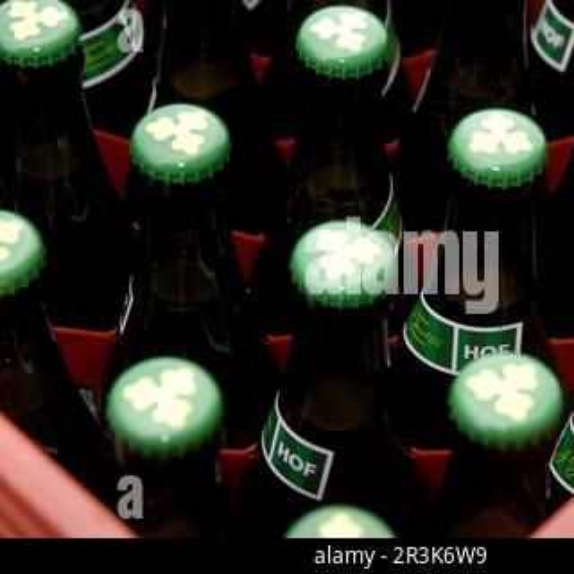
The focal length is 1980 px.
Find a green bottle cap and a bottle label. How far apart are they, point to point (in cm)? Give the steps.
Green bottle cap: at (165, 408), depth ≈ 52.5 cm
Bottle label: at (456, 339), depth ≈ 65.0 cm
Gap in the image plane ≈ 8.2 cm
Depth gap = 65.0 - 52.5 = 12.5 cm
Total distance = √(gap in the image plane² + depth gap²) = √(8.2² + 12.5²) = 14.9 cm
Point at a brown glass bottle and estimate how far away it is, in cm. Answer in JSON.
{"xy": [191, 266], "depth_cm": 62.7}
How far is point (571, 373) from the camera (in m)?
0.683
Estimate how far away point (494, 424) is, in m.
0.533
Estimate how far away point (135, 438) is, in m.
0.521
